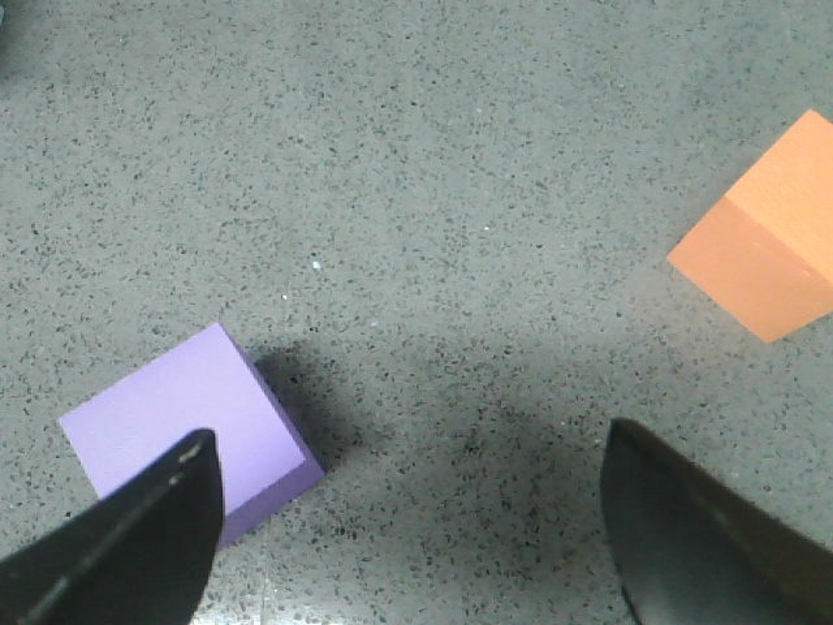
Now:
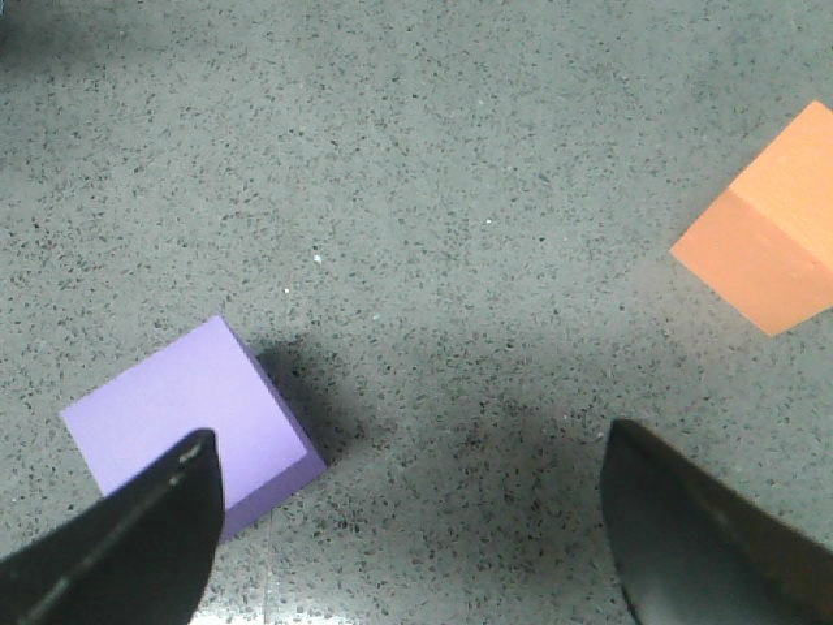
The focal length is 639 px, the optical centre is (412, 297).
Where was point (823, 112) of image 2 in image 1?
[818, 121]
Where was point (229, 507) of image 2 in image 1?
[228, 513]
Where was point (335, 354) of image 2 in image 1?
[333, 361]
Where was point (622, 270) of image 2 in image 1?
[619, 277]
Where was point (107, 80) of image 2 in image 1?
[107, 87]
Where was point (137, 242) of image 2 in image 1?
[136, 249]
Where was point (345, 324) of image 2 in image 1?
[343, 331]
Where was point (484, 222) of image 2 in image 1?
[482, 229]
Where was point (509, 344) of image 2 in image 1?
[507, 350]
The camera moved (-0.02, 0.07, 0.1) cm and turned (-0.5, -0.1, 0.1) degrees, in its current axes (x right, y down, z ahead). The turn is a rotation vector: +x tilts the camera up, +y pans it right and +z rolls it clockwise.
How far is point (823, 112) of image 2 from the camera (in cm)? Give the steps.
Same point in image 1: (818, 121)
Lens distortion: small
Corrected for the turn = (818, 121) rotated by (0.5, 0.1, -0.1) degrees = (820, 114)
Shift in x = 820 − 823 = -3 px, too small to triangulate
Estimated depth ≈ 26.1 cm
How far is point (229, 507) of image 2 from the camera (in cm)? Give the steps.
Same point in image 1: (228, 513)
Lens distortion: small
Corrected for the turn = (228, 513) rotated by (0.5, 0.1, -0.1) degrees = (230, 507)
Shift in x = 230 − 229 = 1 px, too small to triangulate
Estimated depth ≈ 20.8 cm
